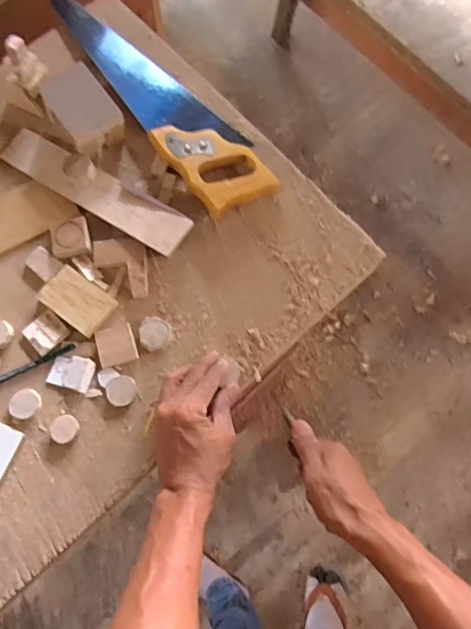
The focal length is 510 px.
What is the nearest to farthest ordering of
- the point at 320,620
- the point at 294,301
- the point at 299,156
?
the point at 294,301 < the point at 320,620 < the point at 299,156

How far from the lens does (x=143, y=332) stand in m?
0.566

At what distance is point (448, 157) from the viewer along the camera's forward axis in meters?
1.465

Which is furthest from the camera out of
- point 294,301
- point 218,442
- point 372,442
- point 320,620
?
point 372,442

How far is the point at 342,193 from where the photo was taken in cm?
143.1

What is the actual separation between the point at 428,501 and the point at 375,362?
359 millimetres

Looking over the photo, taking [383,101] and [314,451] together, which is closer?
[314,451]

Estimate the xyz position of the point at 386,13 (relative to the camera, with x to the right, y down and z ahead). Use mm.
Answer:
(472, -940, 1596)

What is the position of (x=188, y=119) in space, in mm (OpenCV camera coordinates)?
(-60, -245, 638)

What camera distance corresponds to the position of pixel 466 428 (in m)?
1.306

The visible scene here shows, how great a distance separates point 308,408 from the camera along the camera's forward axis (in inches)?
51.64

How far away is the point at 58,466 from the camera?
530 mm

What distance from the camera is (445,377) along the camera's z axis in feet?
4.392

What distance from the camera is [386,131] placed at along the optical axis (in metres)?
1.494

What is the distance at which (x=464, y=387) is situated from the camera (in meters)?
1.332

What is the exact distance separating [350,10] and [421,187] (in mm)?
515

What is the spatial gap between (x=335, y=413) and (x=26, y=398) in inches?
36.37

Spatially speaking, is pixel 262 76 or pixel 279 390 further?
pixel 262 76

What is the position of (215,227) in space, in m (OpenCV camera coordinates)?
(-0.024, -0.104, 0.603)

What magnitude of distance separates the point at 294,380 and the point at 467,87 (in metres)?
1.073

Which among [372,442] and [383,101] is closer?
[372,442]

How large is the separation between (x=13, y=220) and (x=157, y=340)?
0.226 meters

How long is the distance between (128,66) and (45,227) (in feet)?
0.775
